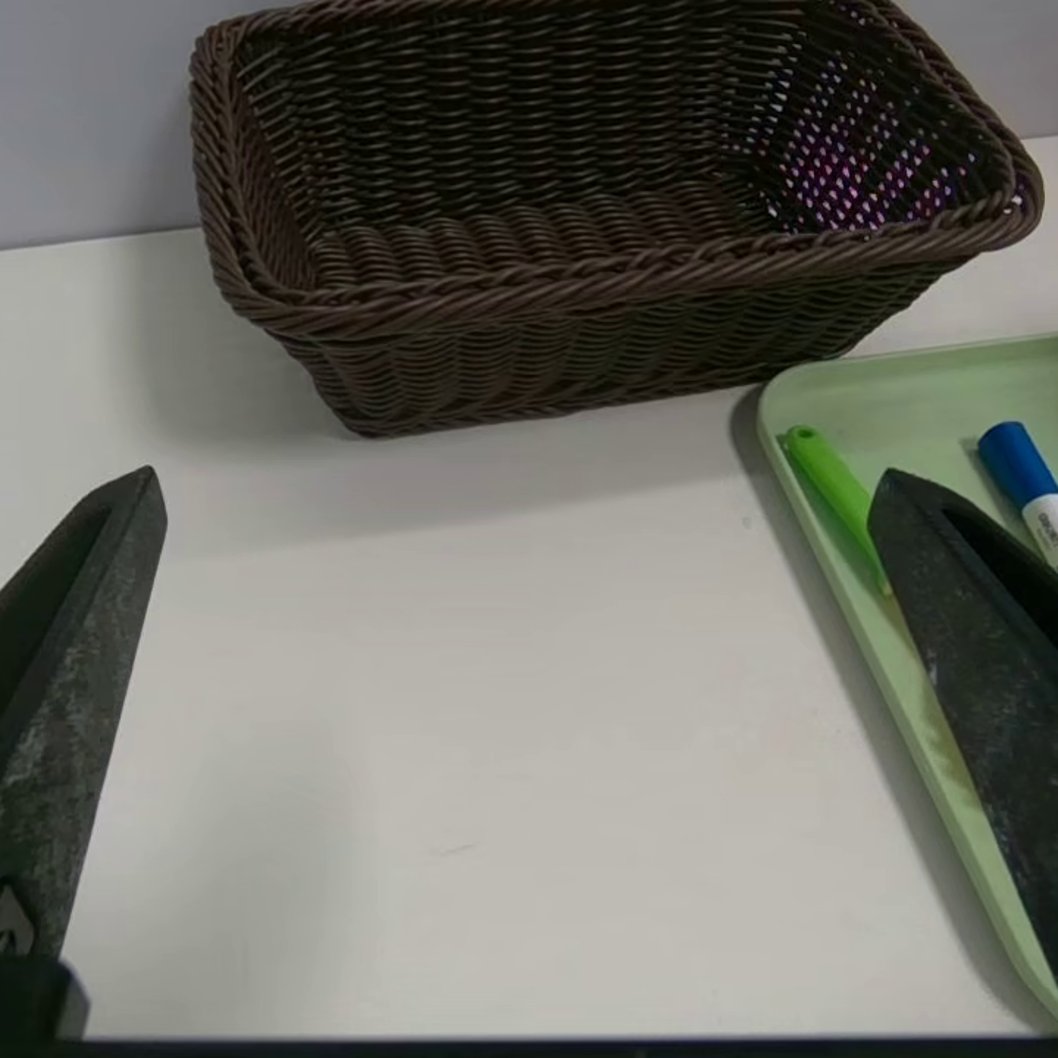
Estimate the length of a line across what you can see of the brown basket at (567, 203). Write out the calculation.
Real span ≈ 29.4 cm
Edges: (206, 236), (1013, 136)
Span in pixels = sqrt((1013 - 206)^2 + (236 - 136)^2) = 813 px
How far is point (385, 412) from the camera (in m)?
0.37
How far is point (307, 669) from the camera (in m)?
0.34
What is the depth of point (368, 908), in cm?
29.0
